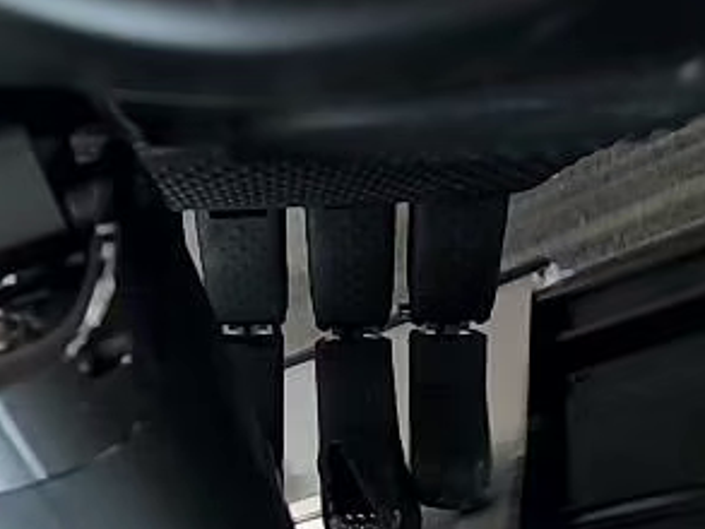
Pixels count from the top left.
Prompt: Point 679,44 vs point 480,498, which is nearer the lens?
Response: Point 679,44

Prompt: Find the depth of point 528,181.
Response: 100 mm

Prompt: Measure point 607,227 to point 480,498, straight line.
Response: 619 mm

